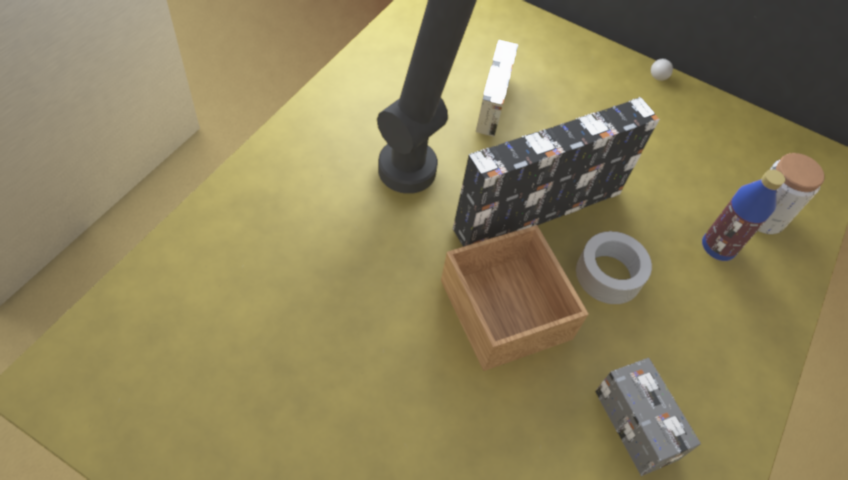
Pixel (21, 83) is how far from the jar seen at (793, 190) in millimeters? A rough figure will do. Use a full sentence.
The jar seen at (793, 190) and pixel (21, 83) are 1698 millimetres apart.
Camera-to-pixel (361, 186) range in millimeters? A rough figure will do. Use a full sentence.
Pixel (361, 186) has a depth from the camera of 1239 millimetres.
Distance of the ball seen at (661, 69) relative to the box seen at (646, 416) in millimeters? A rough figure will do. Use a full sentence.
The box seen at (646, 416) and the ball seen at (661, 69) sit about 771 millimetres from each other.
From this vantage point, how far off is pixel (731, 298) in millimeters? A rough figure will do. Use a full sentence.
The depth at pixel (731, 298) is 1178 millimetres.
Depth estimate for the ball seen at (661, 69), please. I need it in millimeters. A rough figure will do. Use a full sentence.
The ball seen at (661, 69) has a depth from the camera of 1428 millimetres.
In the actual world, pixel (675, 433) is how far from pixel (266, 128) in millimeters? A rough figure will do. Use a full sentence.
The vector from pixel (675, 433) to pixel (266, 128) has a length of 860 millimetres.
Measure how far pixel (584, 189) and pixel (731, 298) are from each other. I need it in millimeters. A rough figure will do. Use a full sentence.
Pixel (731, 298) lies at a distance from pixel (584, 189) of about 306 millimetres.
